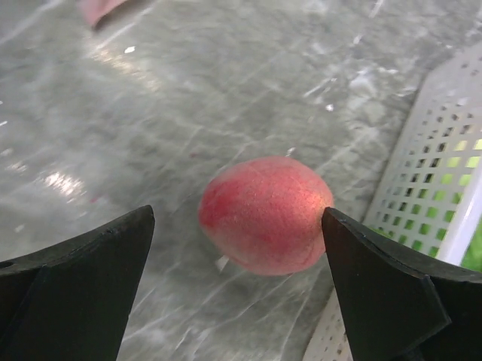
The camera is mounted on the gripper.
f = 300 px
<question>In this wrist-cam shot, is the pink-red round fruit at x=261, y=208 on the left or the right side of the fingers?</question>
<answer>Right, no doubt.</answer>
